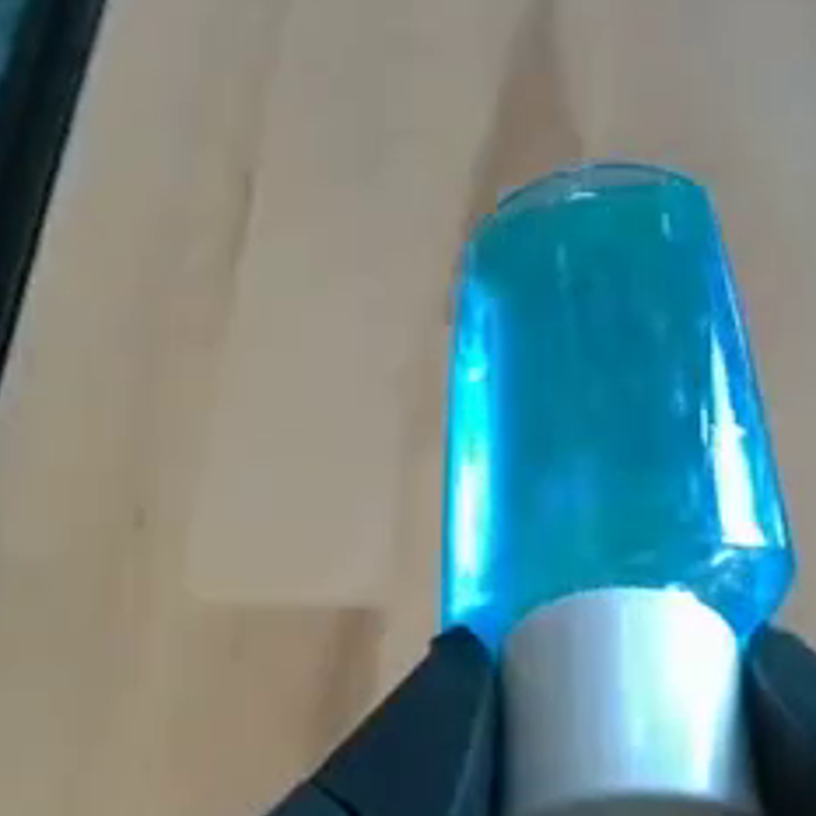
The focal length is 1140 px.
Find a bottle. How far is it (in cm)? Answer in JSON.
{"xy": [618, 548], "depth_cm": 10.0}
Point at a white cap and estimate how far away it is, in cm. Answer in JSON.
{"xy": [632, 810], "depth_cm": 8.6}
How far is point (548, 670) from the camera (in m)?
0.093
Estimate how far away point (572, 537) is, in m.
0.101
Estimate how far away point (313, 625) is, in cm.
23.3
